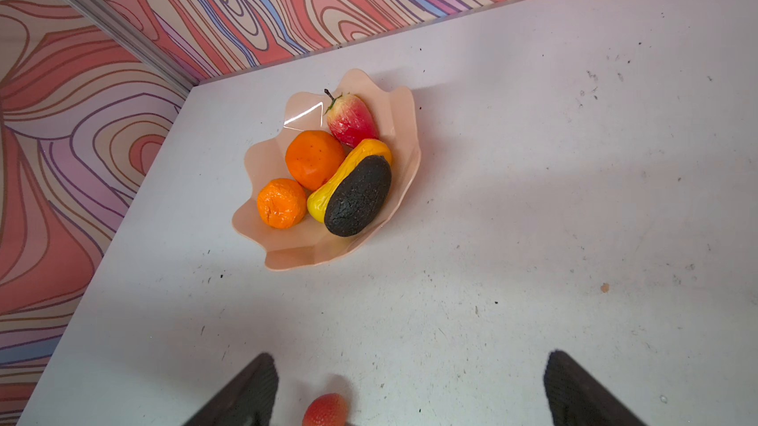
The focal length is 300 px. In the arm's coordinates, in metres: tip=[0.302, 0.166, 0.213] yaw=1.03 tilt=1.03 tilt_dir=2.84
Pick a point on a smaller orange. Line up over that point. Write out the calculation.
Smaller orange: at (283, 198)
Where the gripper would land: (489, 372)
Offset right in the picture: about -0.207 m
Offset up in the picture: about 0.171 m
Picture right, in the arm's axes = (cos(yaw), sin(yaw)) = (cos(1.03), sin(1.03)) = (0.515, 0.857)
Picture up, in the arm's axes = (-sin(yaw), cos(yaw)) = (-0.857, 0.515)
Move = offset right * picture right + offset up * picture up = -0.207 * (0.515, 0.857) + 0.171 * (-0.857, 0.515) = (-0.253, -0.089) m
Goal = tip + move = (0.302, 0.166) + (-0.253, -0.089) = (0.049, 0.077) m
Distance to move = sqrt((-0.253)^2 + (-0.089)^2) = 0.268 m
Lined up already (within 0.02 m)? 0.268 >= 0.02, so no
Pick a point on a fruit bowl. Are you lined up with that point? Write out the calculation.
Fruit bowl: at (297, 246)
Where the gripper would land: (489, 372)
Offset right in the picture: about -0.201 m
Offset up in the picture: about 0.124 m
Picture right, in the arm's axes = (cos(yaw), sin(yaw)) = (cos(1.03), sin(1.03)) = (0.515, 0.857)
Picture up, in the arm's axes = (-sin(yaw), cos(yaw)) = (-0.857, 0.515)
Move = offset right * picture right + offset up * picture up = -0.201 * (0.515, 0.857) + 0.124 * (-0.857, 0.515) = (-0.210, -0.108) m
Goal = tip + move = (0.302, 0.166) + (-0.210, -0.108) = (0.092, 0.058) m
Distance to move = sqrt((-0.210)^2 + (-0.108)^2) = 0.236 m
Lined up (within 0.02 m)? 0.236 >= 0.02, so no
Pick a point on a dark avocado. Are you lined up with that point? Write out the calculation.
Dark avocado: at (353, 206)
Where the gripper would land: (489, 372)
Offset right in the picture: about -0.111 m
Offset up in the picture: about 0.144 m
Picture right, in the arm's axes = (cos(yaw), sin(yaw)) = (cos(1.03), sin(1.03)) = (0.515, 0.857)
Picture up, in the arm's axes = (-sin(yaw), cos(yaw)) = (-0.857, 0.515)
Move = offset right * picture right + offset up * picture up = -0.111 * (0.515, 0.857) + 0.144 * (-0.857, 0.515) = (-0.181, -0.021) m
Goal = tip + move = (0.302, 0.166) + (-0.181, -0.021) = (0.121, 0.145) m
Distance to move = sqrt((-0.181)^2 + (-0.021)^2) = 0.182 m
Lined up (within 0.02 m)? 0.182 >= 0.02, so no
